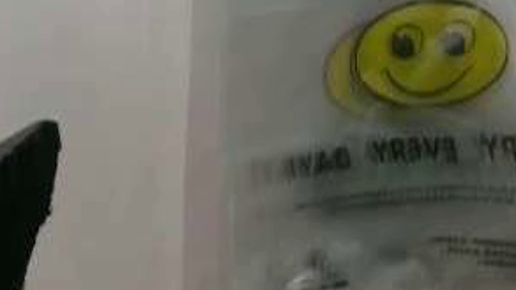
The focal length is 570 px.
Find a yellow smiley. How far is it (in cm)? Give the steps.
Position in the image: (432, 53)
Opposite edges: (327, 65), (508, 45)
Span in the image = √((508 − 327)² + (65 − 45)²) = 182 px
Physical span ≈ 13.3 cm
Depth = focal length × physical span ÷ span in the image = 570 × 13.3 ÷ 182 = 41.7 cm
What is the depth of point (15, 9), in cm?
39.5
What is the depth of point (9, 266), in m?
0.103
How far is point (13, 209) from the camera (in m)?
0.105
